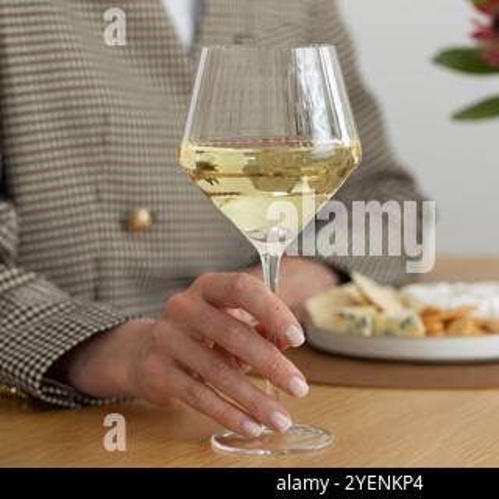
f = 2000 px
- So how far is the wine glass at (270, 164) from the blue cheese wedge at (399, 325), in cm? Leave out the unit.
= 30.7
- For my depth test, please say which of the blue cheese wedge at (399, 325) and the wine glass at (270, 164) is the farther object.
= blue cheese wedge
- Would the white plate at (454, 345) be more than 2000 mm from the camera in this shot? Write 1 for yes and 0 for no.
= 0
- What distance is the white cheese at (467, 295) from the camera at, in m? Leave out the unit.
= 1.536
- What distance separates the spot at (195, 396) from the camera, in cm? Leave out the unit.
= 129.0
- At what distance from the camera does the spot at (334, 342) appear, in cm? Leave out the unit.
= 149.8
